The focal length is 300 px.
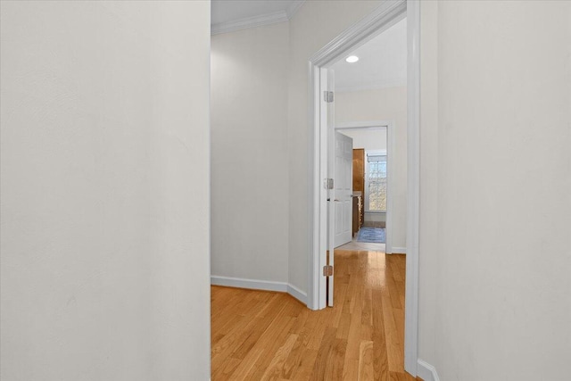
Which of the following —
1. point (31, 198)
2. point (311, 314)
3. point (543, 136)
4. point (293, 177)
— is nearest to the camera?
point (31, 198)

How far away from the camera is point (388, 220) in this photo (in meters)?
4.75

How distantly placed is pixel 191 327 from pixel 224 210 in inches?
79.8

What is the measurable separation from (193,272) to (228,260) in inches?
79.8

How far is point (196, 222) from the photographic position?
114 centimetres

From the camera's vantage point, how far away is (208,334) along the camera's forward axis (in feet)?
4.01

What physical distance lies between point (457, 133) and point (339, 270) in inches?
112

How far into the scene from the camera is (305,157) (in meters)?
2.61

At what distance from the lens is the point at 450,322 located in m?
1.21

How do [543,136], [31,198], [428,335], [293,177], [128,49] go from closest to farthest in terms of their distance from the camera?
1. [31,198]
2. [543,136]
3. [128,49]
4. [428,335]
5. [293,177]

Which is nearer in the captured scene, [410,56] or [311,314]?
[410,56]

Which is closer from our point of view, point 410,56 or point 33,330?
point 33,330

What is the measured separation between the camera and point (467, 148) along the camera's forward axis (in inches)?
41.7

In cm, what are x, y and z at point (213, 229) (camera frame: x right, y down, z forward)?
(-75, 41, 313)

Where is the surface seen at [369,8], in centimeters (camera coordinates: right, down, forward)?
(53, -114, 187)

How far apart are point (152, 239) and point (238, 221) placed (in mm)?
2168

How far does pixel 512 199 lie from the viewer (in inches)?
29.9

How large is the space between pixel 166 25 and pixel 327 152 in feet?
5.76

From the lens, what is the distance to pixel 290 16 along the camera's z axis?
111 inches

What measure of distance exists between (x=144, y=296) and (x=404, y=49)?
4046mm

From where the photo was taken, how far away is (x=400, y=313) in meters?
2.38

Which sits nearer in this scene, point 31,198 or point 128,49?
point 31,198

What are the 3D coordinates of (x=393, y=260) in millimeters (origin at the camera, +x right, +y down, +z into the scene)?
(1580, 1014, 4363)
